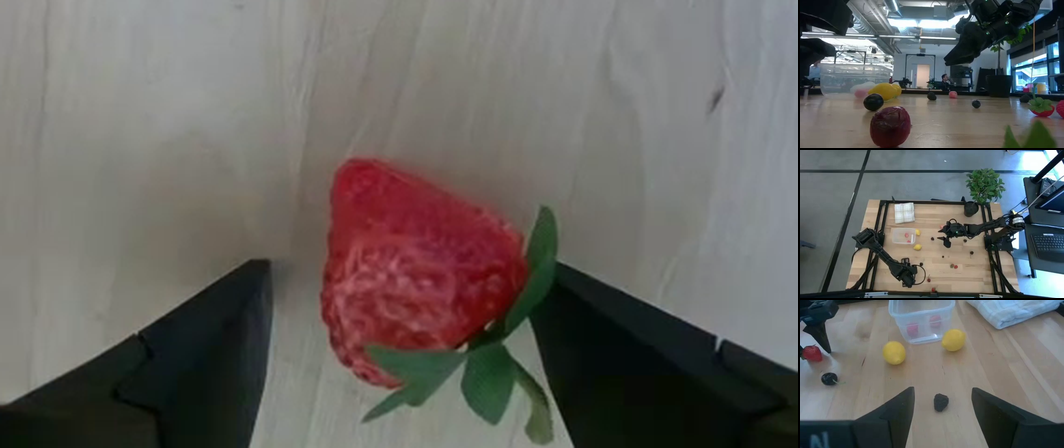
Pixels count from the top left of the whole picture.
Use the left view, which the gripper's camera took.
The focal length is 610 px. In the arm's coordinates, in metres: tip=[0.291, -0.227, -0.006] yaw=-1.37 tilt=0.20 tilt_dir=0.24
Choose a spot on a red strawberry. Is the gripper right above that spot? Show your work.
Red strawberry: at (411, 295)
Where the gripper would land: (387, 285)
Error right in the picture ≈ 0.001 m
Error up in the picture ≈ 0.007 m
Picture right, in the arm's axes = (cos(yaw), sin(yaw)) = (cos(-1.37), sin(-1.37)) = (0.199, -0.980)
Picture up, in the arm's axes = (-sin(yaw), cos(yaw)) = (0.980, 0.199)
Move = error right × picture right + error up × picture up = 0.001 × (0.199, -0.980) + 0.007 × (0.980, 0.199) = (0.007, 0.000) m
New position = tip + move = (0.291, -0.227) + (0.007, 0.000) = (0.298, -0.227) m
Distance to move = √(0.007² + 0.000²) = 0.007 m
Lined up (within 0.02 m)? 0.007 < 0.02, so yes
